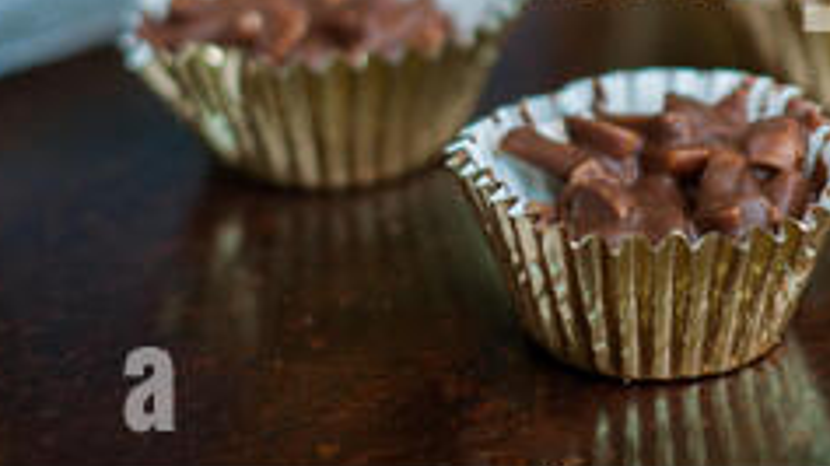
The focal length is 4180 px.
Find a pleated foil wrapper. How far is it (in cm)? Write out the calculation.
Location: (642, 275)
Edges: (467, 197), (807, 278)
Size in the image = √((807 - 467)² + (278 - 197)²) = 350 px
Physical size ≈ 3.8 cm
Depth = focal length · physical size / size in the image = 4180 · 3.8 / 350 = 45.4 cm
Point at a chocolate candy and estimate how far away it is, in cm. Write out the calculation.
Location: (677, 169)
Edges: (502, 148), (810, 162)
Size in the image = √((810 - 502)² + (162 - 148)²) = 308 px
Physical size ≈ 3.4 cm
Depth = focal length · physical size / size in the image = 4180 · 3.4 / 308 = 46.1 cm
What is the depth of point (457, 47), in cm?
49.6
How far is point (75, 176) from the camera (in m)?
0.51
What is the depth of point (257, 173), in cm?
50.2
